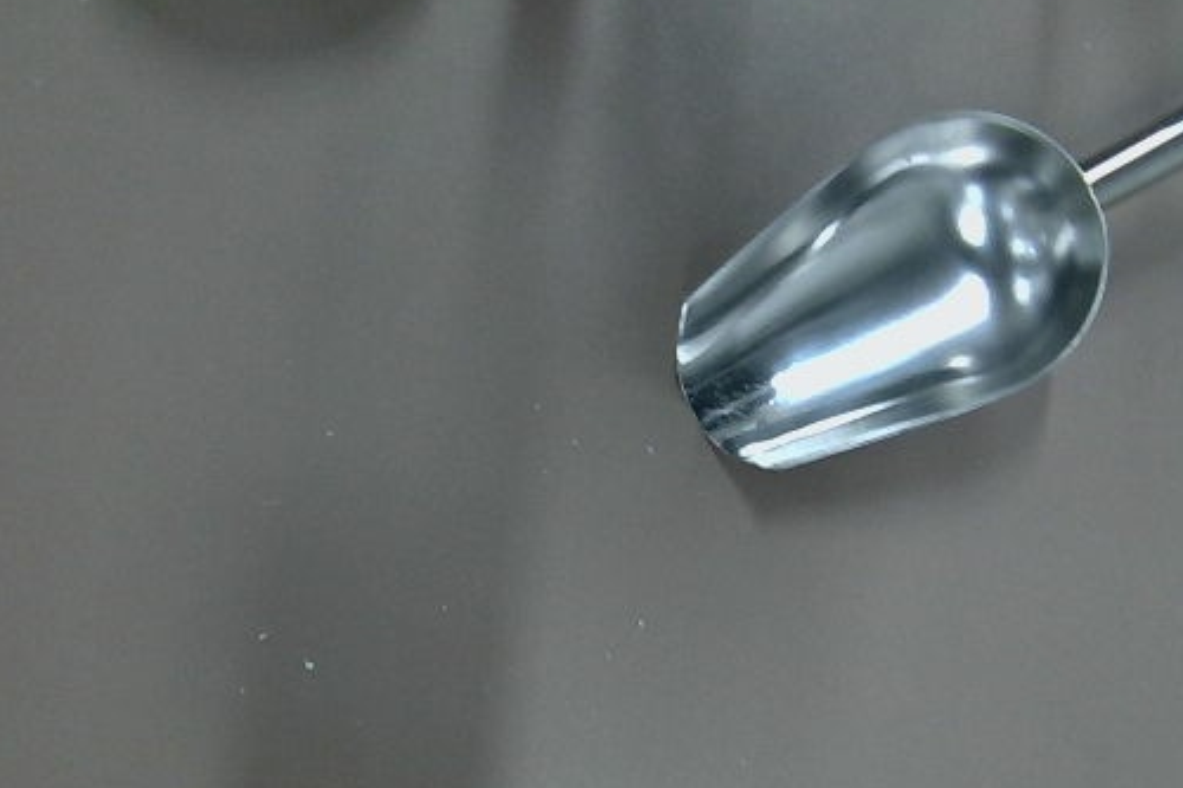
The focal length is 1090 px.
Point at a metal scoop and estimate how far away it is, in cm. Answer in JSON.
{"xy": [931, 280], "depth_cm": 37.9}
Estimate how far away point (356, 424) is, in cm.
39.5
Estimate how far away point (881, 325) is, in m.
0.378
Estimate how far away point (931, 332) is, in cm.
37.8
